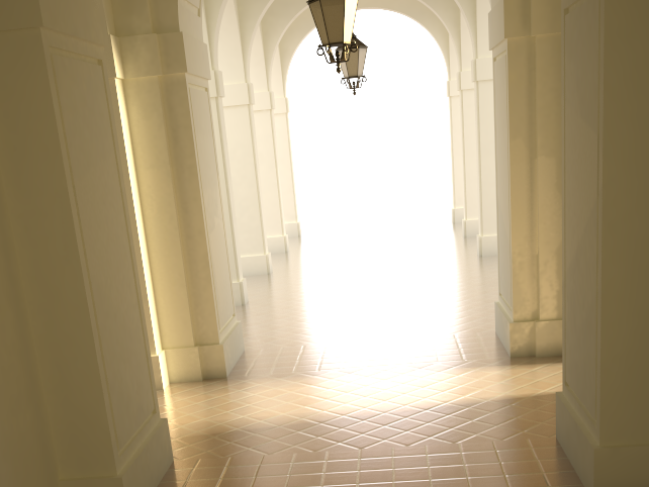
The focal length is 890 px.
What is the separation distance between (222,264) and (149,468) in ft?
15.8

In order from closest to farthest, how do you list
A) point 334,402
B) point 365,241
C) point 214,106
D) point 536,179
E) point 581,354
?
point 581,354 < point 334,402 < point 536,179 < point 214,106 < point 365,241

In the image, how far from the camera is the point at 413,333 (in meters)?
12.5

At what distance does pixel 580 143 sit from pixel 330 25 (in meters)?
3.05

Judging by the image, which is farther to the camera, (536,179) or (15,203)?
(536,179)

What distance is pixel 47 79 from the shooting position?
20.5ft

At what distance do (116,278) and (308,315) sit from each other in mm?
7661

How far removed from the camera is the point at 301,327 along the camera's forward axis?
44.9 ft

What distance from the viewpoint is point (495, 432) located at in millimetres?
8018

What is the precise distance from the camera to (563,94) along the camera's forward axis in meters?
7.33

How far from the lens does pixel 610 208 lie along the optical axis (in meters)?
6.10

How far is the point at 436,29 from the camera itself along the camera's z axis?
26800mm

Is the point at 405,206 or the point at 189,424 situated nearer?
the point at 189,424

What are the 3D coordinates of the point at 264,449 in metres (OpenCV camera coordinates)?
(-0.56, 1.90, 8.12)

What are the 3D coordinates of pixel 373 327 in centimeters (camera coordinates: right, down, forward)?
(73, 124, 1320)

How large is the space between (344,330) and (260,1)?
350 inches

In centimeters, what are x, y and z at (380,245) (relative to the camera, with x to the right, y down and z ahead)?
(146, 6, 2353)

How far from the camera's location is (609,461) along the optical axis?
624cm

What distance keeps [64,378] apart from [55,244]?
3.22 feet

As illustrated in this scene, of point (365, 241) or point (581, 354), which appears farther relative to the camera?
point (365, 241)

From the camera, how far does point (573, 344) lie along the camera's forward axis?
23.4 ft

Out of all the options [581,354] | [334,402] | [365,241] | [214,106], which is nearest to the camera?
[581,354]

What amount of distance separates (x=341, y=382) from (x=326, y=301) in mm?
5580
